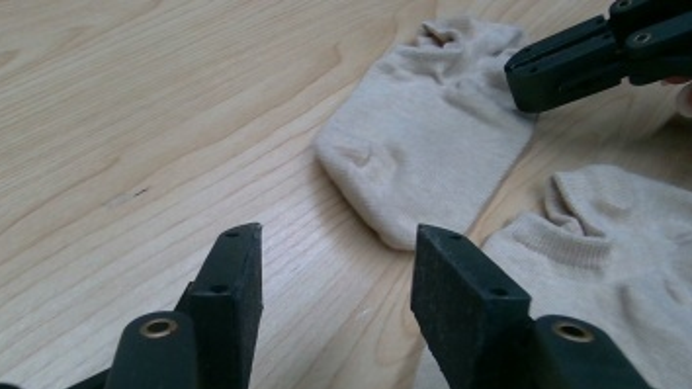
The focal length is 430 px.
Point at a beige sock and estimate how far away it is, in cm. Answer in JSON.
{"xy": [419, 143], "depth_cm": 19.2}
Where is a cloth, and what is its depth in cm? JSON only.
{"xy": [608, 259], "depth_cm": 15.4}
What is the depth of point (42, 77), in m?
0.200
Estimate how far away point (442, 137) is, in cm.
19.8
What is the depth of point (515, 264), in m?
0.157
